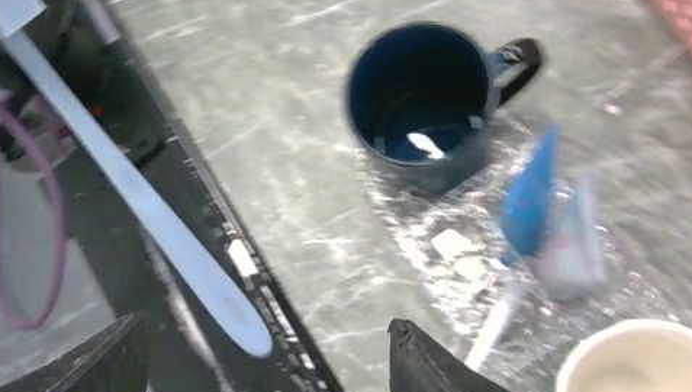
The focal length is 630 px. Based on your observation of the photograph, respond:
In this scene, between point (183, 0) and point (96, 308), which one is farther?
point (183, 0)

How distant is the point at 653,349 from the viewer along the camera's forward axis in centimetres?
30.5

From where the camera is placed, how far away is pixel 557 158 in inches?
17.30

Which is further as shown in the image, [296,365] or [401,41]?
[296,365]

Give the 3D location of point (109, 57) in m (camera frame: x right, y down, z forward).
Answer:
(-0.203, -0.118, 0.533)

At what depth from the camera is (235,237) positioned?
1.561 ft

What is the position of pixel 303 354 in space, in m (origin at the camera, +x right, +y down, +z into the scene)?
(-0.031, 0.113, 0.440)

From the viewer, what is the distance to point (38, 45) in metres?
0.424

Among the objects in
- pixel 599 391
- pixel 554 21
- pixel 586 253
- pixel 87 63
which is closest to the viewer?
pixel 586 253

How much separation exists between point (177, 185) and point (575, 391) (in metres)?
0.329

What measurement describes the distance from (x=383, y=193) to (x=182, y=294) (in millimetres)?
170

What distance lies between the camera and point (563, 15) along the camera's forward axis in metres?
0.466

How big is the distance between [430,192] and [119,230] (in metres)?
0.248

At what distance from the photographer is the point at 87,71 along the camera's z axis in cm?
50.2

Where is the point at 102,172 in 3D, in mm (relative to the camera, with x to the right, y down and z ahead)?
(-204, -20, 511)

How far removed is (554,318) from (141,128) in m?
0.347

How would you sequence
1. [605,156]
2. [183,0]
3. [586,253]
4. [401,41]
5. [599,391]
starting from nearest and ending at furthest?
[586,253]
[599,391]
[401,41]
[605,156]
[183,0]

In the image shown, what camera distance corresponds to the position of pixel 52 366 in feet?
0.350

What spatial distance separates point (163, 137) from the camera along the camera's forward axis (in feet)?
1.673

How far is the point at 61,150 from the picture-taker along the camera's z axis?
20.74 inches

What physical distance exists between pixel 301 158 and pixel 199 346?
0.160m

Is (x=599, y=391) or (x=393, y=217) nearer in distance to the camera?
(x=599, y=391)

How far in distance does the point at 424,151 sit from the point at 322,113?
8.7 centimetres
